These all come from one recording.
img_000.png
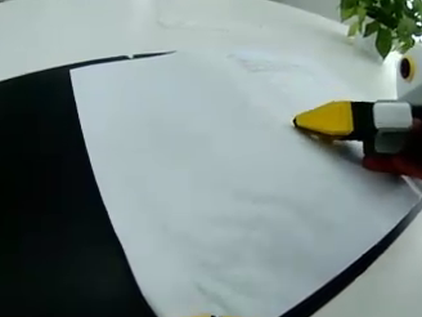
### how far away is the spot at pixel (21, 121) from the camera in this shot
Approximately 7.5 inches.

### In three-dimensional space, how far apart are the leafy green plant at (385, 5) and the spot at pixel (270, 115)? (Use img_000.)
It's about 30.7 inches.

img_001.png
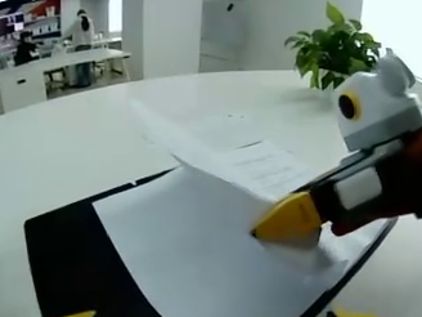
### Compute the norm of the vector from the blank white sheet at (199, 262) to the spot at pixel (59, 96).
Looks like 173.4 inches.

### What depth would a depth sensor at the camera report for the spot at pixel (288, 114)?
30.7 inches or so.

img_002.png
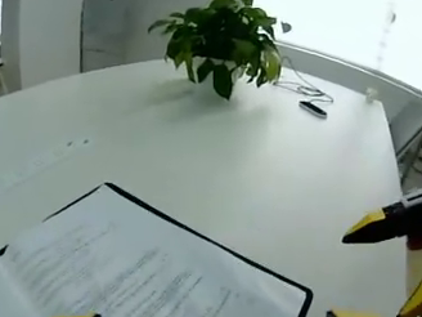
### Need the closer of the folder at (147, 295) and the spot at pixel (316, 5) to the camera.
I'd say the folder at (147, 295).

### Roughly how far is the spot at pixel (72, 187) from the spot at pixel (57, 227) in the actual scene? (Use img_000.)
About 1.2 inches.

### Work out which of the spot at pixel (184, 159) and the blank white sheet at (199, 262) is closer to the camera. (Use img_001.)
The blank white sheet at (199, 262) is in front.

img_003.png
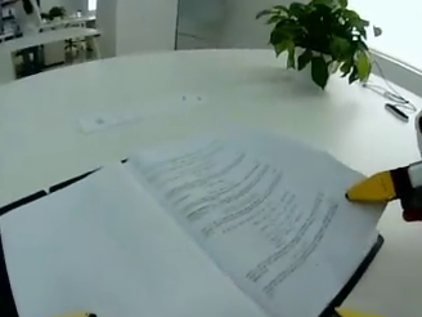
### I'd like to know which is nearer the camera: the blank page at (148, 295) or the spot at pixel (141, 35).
The blank page at (148, 295) is the nearer one.

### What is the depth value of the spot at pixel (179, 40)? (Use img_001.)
That's 113.3 inches.

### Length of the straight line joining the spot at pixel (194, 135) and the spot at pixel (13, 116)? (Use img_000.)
Looks like 6.5 inches.

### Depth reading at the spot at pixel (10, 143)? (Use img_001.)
Estimated at 22.1 inches.

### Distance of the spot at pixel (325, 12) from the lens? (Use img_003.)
I'd estimate 28.7 inches.

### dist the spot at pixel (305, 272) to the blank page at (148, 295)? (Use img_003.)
Close to 5.8 inches.

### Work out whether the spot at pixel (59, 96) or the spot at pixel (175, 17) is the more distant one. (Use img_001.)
Probably the spot at pixel (59, 96).

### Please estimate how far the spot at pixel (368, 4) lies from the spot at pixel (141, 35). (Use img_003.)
I'd say 89.2 inches.

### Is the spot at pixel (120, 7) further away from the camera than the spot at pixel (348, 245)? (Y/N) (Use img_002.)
Y

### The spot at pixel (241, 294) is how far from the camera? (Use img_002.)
Somewhere near 9.4 inches.

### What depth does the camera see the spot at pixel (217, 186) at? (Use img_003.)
I'd estimate 13.1 inches.

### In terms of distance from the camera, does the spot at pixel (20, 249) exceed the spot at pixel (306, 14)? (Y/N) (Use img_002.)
N

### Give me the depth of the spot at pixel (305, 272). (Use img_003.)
The spot at pixel (305, 272) sits about 9.0 inches away.

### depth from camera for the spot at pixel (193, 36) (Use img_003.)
It's 131.9 inches away.

